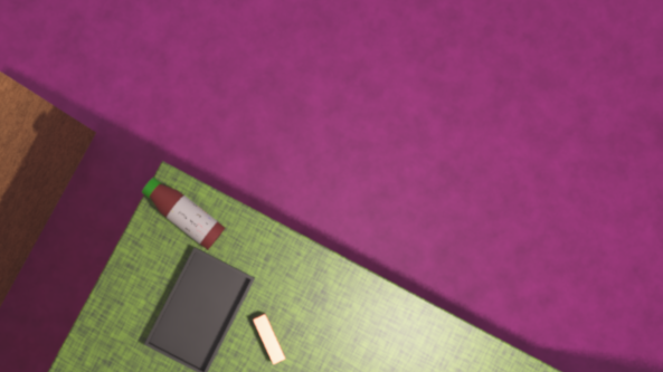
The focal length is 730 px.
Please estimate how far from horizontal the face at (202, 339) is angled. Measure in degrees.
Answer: 0
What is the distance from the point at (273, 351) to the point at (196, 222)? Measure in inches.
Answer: 8.7
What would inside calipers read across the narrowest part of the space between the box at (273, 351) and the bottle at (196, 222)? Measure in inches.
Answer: 4.8
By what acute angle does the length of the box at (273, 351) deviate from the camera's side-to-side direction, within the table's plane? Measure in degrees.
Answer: 65
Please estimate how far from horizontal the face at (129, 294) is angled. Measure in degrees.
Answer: 0
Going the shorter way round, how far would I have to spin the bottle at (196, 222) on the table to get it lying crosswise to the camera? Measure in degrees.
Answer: 38
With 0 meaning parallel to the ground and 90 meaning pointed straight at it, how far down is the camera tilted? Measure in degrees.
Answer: 83
